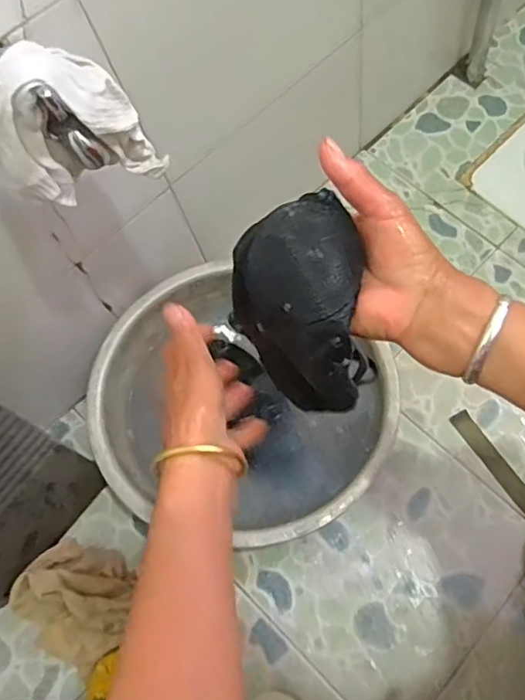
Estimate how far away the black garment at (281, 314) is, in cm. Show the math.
Endpoints: (321, 188), (321, 414)
Actual span ~ 14.7 cm
Span in pixels = 414 - 188 = 226 px
Focal length ~ 600 px
Depth = focal length * actual span / span in pixels = 600 * 14.7 / 226 = 39.0 cm
